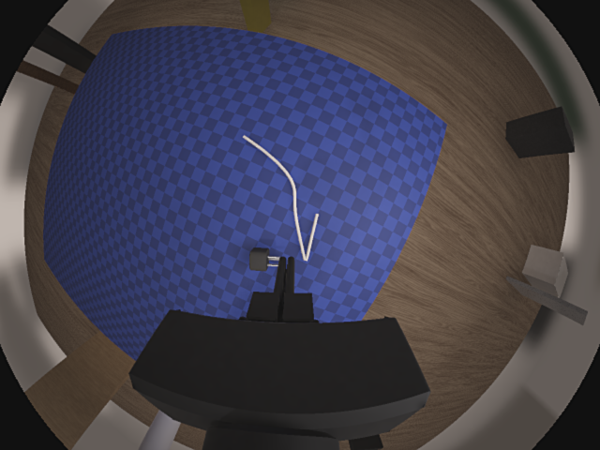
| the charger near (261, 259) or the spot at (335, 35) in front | The charger near (261, 259) |
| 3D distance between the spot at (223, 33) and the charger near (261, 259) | 462 mm |
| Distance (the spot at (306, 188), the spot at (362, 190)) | 90 mm |
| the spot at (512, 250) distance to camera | 1211 mm |
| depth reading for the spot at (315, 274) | 321 mm |
